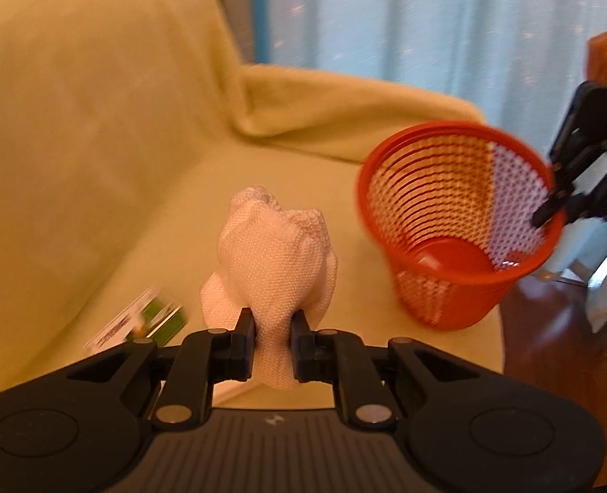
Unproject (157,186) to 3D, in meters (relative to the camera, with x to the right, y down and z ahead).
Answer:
(-0.236, -0.098, 0.522)

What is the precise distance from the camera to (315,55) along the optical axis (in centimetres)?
70.4

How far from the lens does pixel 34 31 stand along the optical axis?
0.692ft

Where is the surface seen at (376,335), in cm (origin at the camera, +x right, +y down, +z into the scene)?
(9.0, 10.8, 40.5)

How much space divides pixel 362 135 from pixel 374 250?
10.81 inches

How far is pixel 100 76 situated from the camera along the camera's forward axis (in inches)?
12.85

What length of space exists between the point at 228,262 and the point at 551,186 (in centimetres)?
29.6

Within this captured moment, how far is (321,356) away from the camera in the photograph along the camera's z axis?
0.338ft

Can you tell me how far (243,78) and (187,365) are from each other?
684 mm

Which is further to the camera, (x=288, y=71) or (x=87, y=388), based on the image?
(x=288, y=71)

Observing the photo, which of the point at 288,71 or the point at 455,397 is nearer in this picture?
the point at 455,397

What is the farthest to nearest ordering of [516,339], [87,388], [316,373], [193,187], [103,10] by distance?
1. [516,339]
2. [193,187]
3. [103,10]
4. [316,373]
5. [87,388]

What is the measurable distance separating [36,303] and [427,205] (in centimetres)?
49.4

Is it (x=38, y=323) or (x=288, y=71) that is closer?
(x=38, y=323)

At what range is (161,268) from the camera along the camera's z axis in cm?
45.8

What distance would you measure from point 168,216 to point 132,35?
0.296 meters

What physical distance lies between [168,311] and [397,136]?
1.065ft

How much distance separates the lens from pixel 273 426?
0.059 m

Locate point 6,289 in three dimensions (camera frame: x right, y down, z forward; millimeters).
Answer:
(-290, 46, 244)

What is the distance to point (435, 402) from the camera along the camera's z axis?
6.4 cm

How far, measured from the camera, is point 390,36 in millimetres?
644

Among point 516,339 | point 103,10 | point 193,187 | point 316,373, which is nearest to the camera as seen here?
point 316,373

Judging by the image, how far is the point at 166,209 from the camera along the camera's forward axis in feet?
1.791
